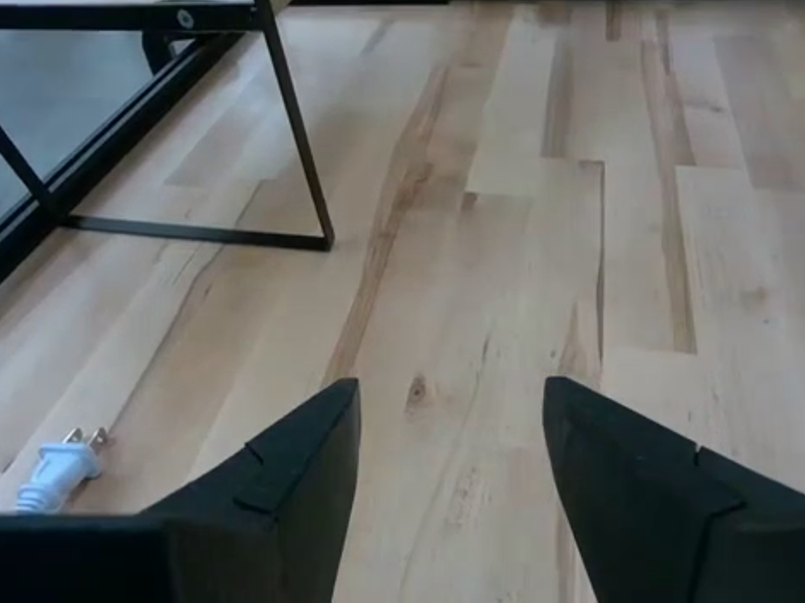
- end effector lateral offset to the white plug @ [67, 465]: Left by 0.15 metres
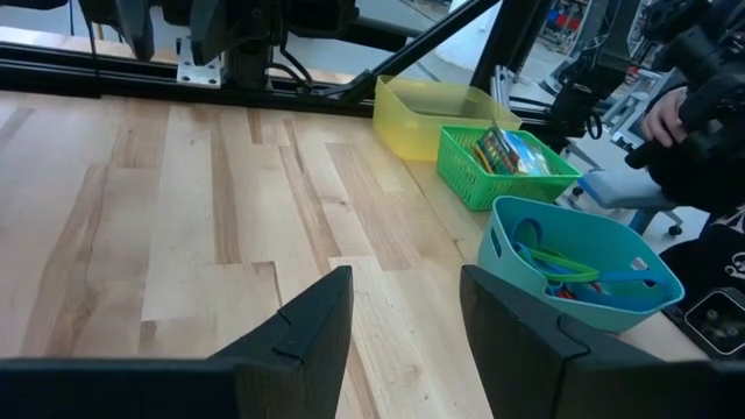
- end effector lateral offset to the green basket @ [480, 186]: Right by 0.10 metres
